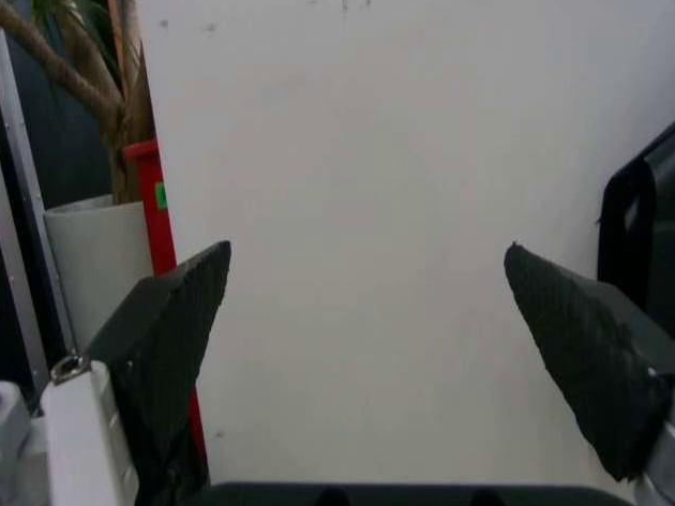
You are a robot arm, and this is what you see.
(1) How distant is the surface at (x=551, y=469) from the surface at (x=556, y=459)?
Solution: 0.6 inches
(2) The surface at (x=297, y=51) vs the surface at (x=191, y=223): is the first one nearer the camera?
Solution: Yes
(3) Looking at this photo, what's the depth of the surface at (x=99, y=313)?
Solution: 32.0 inches
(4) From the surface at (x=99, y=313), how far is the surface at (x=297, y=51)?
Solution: 26.9 inches
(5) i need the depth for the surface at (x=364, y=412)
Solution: 21.8 inches
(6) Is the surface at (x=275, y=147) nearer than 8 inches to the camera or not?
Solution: No
